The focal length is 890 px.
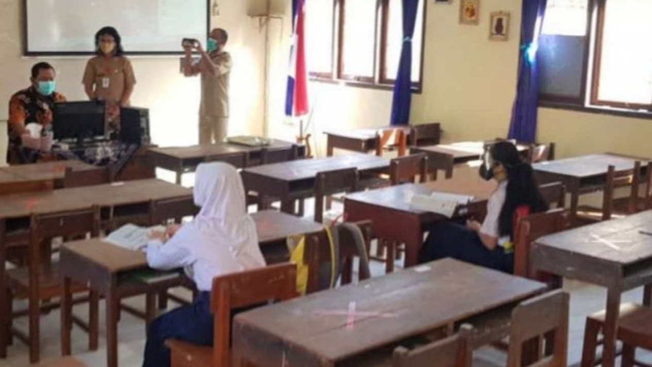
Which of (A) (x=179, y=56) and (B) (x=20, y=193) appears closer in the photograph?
(B) (x=20, y=193)

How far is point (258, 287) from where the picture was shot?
3.16 meters

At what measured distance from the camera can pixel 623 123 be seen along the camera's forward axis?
7.27 m

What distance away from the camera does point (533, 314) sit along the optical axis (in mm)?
2752

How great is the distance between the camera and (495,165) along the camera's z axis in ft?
15.1

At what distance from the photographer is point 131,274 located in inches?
145

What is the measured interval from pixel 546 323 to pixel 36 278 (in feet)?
7.85

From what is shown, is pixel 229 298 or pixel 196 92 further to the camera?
pixel 196 92

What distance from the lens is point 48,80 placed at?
21.7 feet

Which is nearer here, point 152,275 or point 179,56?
point 152,275

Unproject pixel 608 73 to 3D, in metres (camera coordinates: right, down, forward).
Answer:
(2.37, -0.93, 7.46)

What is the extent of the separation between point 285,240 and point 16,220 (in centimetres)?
133

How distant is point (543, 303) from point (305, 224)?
5.67ft

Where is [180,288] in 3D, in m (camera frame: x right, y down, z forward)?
(-0.88, 0.63, 5.35)

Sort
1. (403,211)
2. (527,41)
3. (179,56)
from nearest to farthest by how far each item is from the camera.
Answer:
(403,211) < (527,41) < (179,56)

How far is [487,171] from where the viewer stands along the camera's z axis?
472 centimetres

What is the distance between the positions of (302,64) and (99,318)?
5166mm

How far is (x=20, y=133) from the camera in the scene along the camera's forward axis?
645 cm

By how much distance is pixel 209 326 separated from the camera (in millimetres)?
3373

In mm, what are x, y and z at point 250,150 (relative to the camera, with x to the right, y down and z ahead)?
(-581, -253, 6812)

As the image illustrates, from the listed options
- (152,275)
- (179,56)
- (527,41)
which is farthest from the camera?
(179,56)

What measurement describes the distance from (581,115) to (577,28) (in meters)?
0.75

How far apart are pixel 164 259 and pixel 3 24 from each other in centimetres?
552
